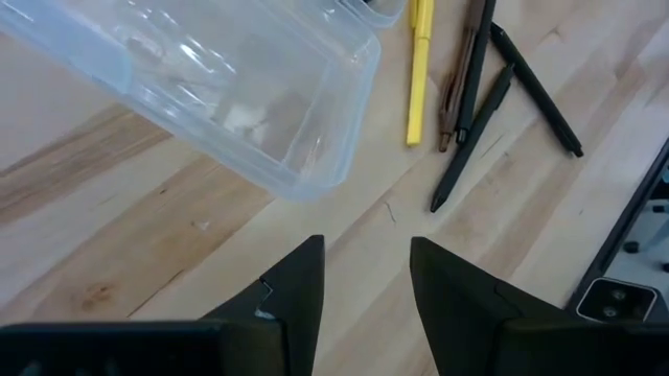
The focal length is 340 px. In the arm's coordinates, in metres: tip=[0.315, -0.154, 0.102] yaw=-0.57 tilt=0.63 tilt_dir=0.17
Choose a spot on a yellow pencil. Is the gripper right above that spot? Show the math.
Yellow pencil: pixel (416, 79)
Spot straight below the gripper: (276, 234)
Error right in the image ≈ 0.094 m
Error up in the image ≈ 0.103 m
Image right, in the arm's axes = (cos(yaw), sin(yaw)) = (cos(-0.57), sin(-0.57)) = (0.842, -0.540)
Image up, in the arm's axes = (-sin(yaw), cos(yaw)) = (0.540, 0.842)
Move = error right × image right + error up × image up = 0.094 × (0.842, -0.540) + 0.103 × (0.540, 0.842) = (0.135, 0.036) m
New position = tip + move = (0.315, -0.154) + (0.135, 0.036) = (0.450, -0.118) m
Distance to move = √(0.135² + 0.036²) = 0.140 m
Lined up (within 0.02 m)? 0.140 ≥ 0.02, so no
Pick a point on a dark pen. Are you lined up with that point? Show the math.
Dark pen: pixel (503, 83)
Spot straight below the gripper: (276, 234)
Error right in the image ≈ 0.176 m
Error up in the image ≈ 0.114 m
Image right, in the arm's axes = (cos(yaw), sin(yaw)) = (cos(-0.57), sin(-0.57)) = (0.842, -0.540)
Image up, in the arm's axes = (-sin(yaw), cos(yaw)) = (0.540, 0.842)
Move = error right × image right + error up × image up = 0.176 × (0.842, -0.540) + 0.114 × (0.540, 0.842) = (0.210, 0.001) m
New position = tip + move = (0.315, -0.154) + (0.210, 0.001) = (0.525, -0.153) m
Distance to move = √(0.210² + 0.001²) = 0.210 m
Lined up (within 0.02 m)? 0.210 ≥ 0.02, so no
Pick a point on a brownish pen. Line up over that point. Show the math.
Brownish pen: pixel (454, 88)
Spot straight below the gripper: (276, 234)
Error right in the image ≈ 0.127 m
Error up in the image ≈ 0.102 m
Image right, in the arm's axes = (cos(yaw), sin(yaw)) = (cos(-0.57), sin(-0.57)) = (0.842, -0.540)
Image up, in the arm's axes = (-sin(yaw), cos(yaw)) = (0.540, 0.842)
Move = error right × image right + error up × image up = 0.127 × (0.842, -0.540) + 0.102 × (0.540, 0.842) = (0.162, 0.017) m
New position = tip + move = (0.315, -0.154) + (0.162, 0.017) = (0.477, -0.137) m
Distance to move = √(0.162² + 0.017²) = 0.163 m
Lined up already (within 0.02 m)? 0.163 ≥ 0.02, so no
